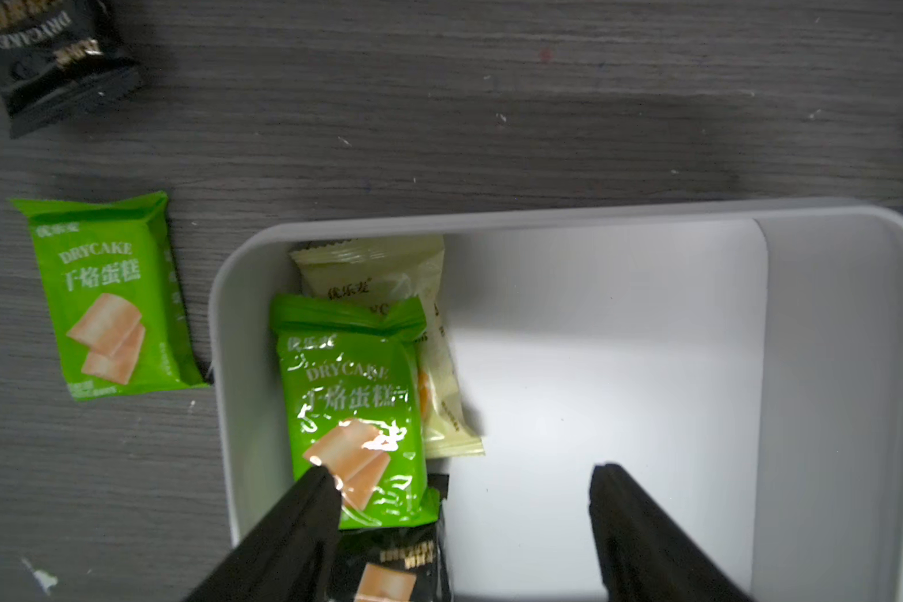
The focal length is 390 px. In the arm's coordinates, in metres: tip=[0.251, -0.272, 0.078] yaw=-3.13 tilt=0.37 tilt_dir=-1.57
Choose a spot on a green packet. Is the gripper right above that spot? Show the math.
Green packet: at (102, 245)
Going straight down, the gripper lands at: (451, 404)
Gap right in the image ≈ -0.130 m
Gap up in the image ≈ 0.056 m
Image right, in the arm's axes = (cos(yaw), sin(yaw)) = (cos(-3.13), sin(-3.13)) = (-1.000, -0.012)
Image up, in the arm's axes = (-sin(yaw), cos(yaw)) = (0.012, -1.000)
Move = gap right · image right + gap up · image up = -0.130 · (-1.000, -0.012) + 0.056 · (0.012, -1.000) = (0.131, -0.054) m
New position = tip + move = (0.251, -0.272) + (0.131, -0.054) = (0.382, -0.326) m
Distance to move = √(0.131² + (-0.054)²) = 0.142 m
Lined up (within 0.02 m)? 0.142 ≥ 0.02, so no
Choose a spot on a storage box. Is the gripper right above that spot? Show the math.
Storage box: at (702, 344)
Going straight down, the gripper lands at: (451, 404)
Gap right in the image ≈ 0.099 m
Gap up in the image ≈ 0.018 m
Image right, in the arm's axes = (cos(yaw), sin(yaw)) = (cos(-3.13), sin(-3.13)) = (-1.000, -0.012)
Image up, in the arm's axes = (-sin(yaw), cos(yaw)) = (0.012, -1.000)
Move = gap right · image right + gap up · image up = 0.099 · (-1.000, -0.012) + 0.018 · (0.012, -1.000) = (-0.099, -0.019) m
New position = tip + move = (0.251, -0.272) + (-0.099, -0.019) = (0.152, -0.291) m
Distance to move = √((-0.099)² + (-0.019)²) = 0.101 m
Lined up (within 0.02 m)? 0.101 ≥ 0.02, so no
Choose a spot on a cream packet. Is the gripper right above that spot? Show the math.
Cream packet: at (371, 272)
Going straight down, the gripper lands at: (451, 404)
Gap right in the image ≈ -0.028 m
Gap up in the image ≈ 0.046 m
Image right, in the arm's axes = (cos(yaw), sin(yaw)) = (cos(-3.13), sin(-3.13)) = (-1.000, -0.012)
Image up, in the arm's axes = (-sin(yaw), cos(yaw)) = (0.012, -1.000)
Move = gap right · image right + gap up · image up = -0.028 · (-1.000, -0.012) + 0.046 · (0.012, -1.000) = (0.029, -0.046) m
New position = tip + move = (0.251, -0.272) + (0.029, -0.046) = (0.280, -0.318) m
Distance to move = √(0.029² + (-0.046)²) = 0.054 m
Lined up (within 0.02 m)? 0.054 ≥ 0.02, so no
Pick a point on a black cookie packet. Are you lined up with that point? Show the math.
Black cookie packet: at (386, 583)
Going straight down, the gripper lands at: (451, 404)
Gap right in the image ≈ -0.023 m
Gap up in the image ≈ -0.054 m
Image right, in the arm's axes = (cos(yaw), sin(yaw)) = (cos(-3.13), sin(-3.13)) = (-1.000, -0.012)
Image up, in the arm's axes = (-sin(yaw), cos(yaw)) = (0.012, -1.000)
Move = gap right · image right + gap up · image up = -0.023 · (-1.000, -0.012) + (-0.054) · (0.012, -1.000) = (0.022, 0.054) m
New position = tip + move = (0.251, -0.272) + (0.022, 0.054) = (0.273, -0.218) m
Distance to move = √(0.022² + 0.054²) = 0.058 m
Lined up (within 0.02 m)? 0.058 ≥ 0.02, so no
